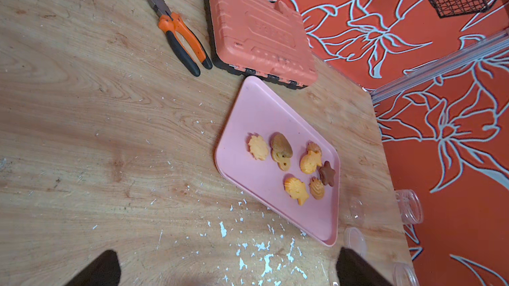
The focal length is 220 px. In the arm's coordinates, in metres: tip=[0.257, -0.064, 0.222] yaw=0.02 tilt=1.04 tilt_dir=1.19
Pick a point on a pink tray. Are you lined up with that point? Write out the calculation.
Pink tray: pixel (262, 107)
Going straight down, the gripper lands at: (123, 254)
Offset right in the picture ≈ 0.222 m
Offset up in the picture ≈ 0.252 m
Picture right, in the arm's axes = (cos(yaw), sin(yaw)) = (cos(0.02), sin(0.02)) = (1.000, 0.020)
Picture up, in the arm's axes = (-sin(yaw), cos(yaw)) = (-0.020, 1.000)
Move = offset right * picture right + offset up * picture up = 0.222 * (1.000, 0.020) + 0.252 * (-0.020, 1.000) = (0.217, 0.256) m
Target = tip + move = (0.257, -0.064) + (0.217, 0.256) = (0.474, 0.192) m
Length of the move = sqrt(0.217^2 + 0.256^2) = 0.336 m
Lined up (within 0.02 m)? 0.336 >= 0.02, so no
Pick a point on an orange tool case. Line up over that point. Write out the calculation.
Orange tool case: pixel (259, 31)
Going straight down, the gripper lands at: (123, 254)
Offset right in the picture ≈ 0.172 m
Offset up in the picture ≈ 0.370 m
Picture right, in the arm's axes = (cos(yaw), sin(yaw)) = (cos(0.02), sin(0.02)) = (1.000, 0.020)
Picture up, in the arm's axes = (-sin(yaw), cos(yaw)) = (-0.020, 1.000)
Move = offset right * picture right + offset up * picture up = 0.172 * (1.000, 0.020) + 0.370 * (-0.020, 1.000) = (0.165, 0.373) m
Target = tip + move = (0.257, -0.064) + (0.165, 0.373) = (0.422, 0.309) m
Length of the move = sqrt(0.165^2 + 0.373^2) = 0.408 m
Already lined up (within 0.02 m)? 0.408 >= 0.02, so no
